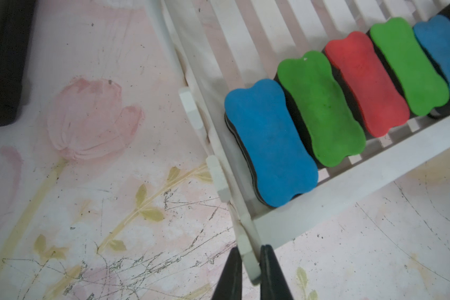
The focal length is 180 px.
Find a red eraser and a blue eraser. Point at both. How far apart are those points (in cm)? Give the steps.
Red eraser: pixel (350, 53), depth ≈ 11.7 cm
Blue eraser: pixel (258, 118), depth ≈ 10.3 cm
Difference across the image ≈ 7.4 cm
Depth difference = 11.7 − 10.3 = 1.4 cm
Distance = √(difference across the image² + depth difference²) = √(7.4² + 1.4²) = 7.5 cm
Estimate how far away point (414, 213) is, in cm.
28.0
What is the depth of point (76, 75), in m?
0.240
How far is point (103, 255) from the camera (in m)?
0.212
